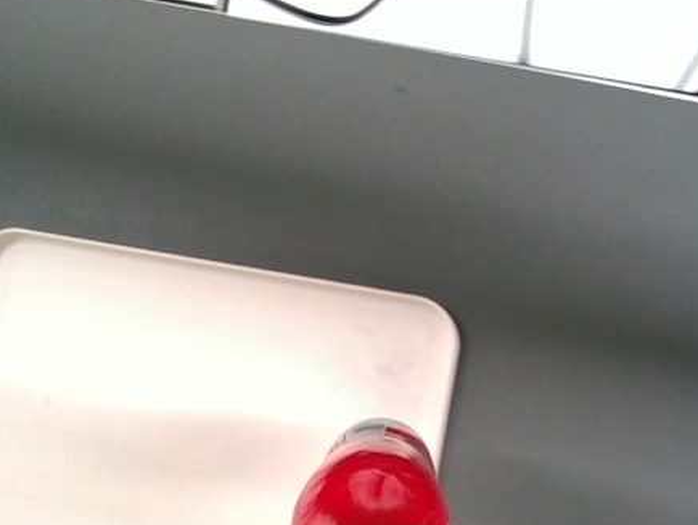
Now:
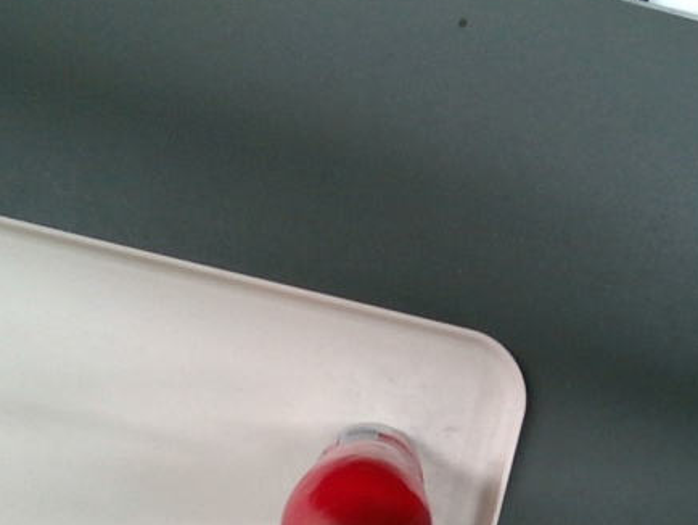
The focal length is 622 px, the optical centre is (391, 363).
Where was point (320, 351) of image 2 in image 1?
[320, 318]
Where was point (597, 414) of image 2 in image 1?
[509, 349]
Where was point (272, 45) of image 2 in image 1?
[275, 115]
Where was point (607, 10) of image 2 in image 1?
[500, 74]
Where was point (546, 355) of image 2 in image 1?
[472, 311]
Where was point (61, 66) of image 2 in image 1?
[136, 139]
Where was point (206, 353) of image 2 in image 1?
[244, 324]
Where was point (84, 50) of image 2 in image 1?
[150, 127]
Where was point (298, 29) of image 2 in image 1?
[291, 103]
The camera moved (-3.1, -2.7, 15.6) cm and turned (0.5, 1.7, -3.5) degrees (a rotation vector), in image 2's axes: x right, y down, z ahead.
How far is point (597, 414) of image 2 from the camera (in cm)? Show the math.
Same point in image 1: (509, 349)
Lens distortion: small
Without the rotation = (509, 349) rotated by (-0.5, -1.7, 3.5) degrees = (490, 361)
Parallax in x = 490 − 597 = -107 px
Pixels from centre = 490 − 391 = 99 px
Depth = (focal length × move right − pixels from centre × move ahead) / parallax = (622 × (-3.1) − 99 × 15.6) / (-107) = (-1928.2 − 1544.4) / (-107) = -3472.6 / (-107) = 32.5 cm
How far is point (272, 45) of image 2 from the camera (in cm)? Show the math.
Same point in image 1: (275, 115)
Lens distortion: small
Without the rotation = (275, 115) rotated by (-0.5, -1.7, 3.5) degrees = (272, 113)
Parallax in y = 113 − 45 = 68 px
Pixels from centre = 113 − 363 = -250 px
Depth = (focal length × move down − pixels from centre × move ahead) / parallax = (622 × (-2.7) − (-250) × 15.6) / 68 = (-1679.4 − (-3900)) / 68 = 2220.6 / 68 = 32.7 cm
